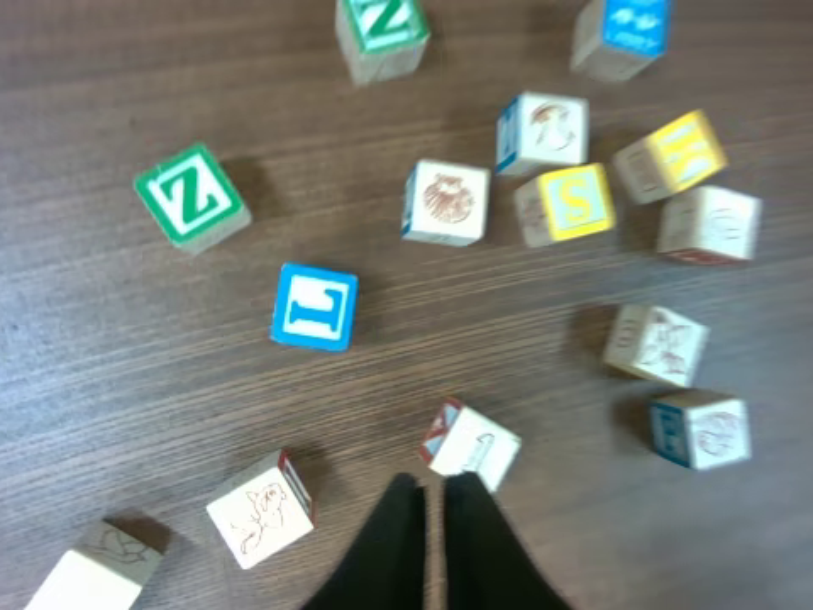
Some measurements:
the plain white cube at (x=656, y=341) width estimate (millimetres):
41
the plain white cube at (x=656, y=341) depth value (millimetres):
248
